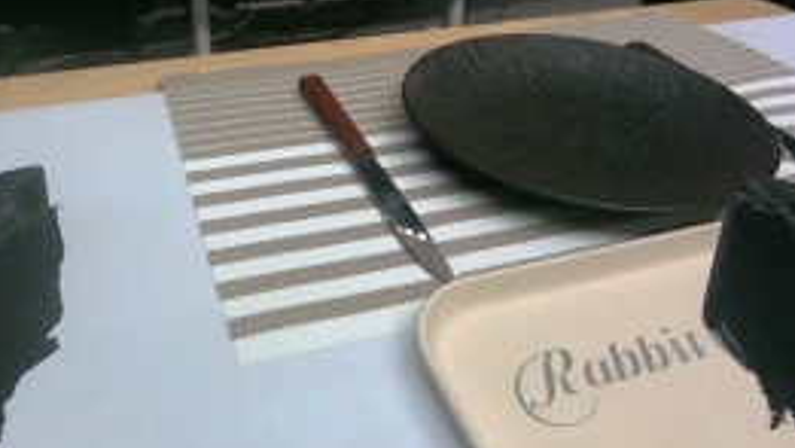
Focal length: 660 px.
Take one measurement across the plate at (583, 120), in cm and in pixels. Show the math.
True size ≈ 20.4 cm
Opposite edges: (403, 85), (779, 160)
Size in pixels = sqrt((779 - 403)^2 + (160 - 85)^2) = 383 px
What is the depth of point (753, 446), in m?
0.23
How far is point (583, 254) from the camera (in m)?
0.29
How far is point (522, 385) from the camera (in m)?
0.24
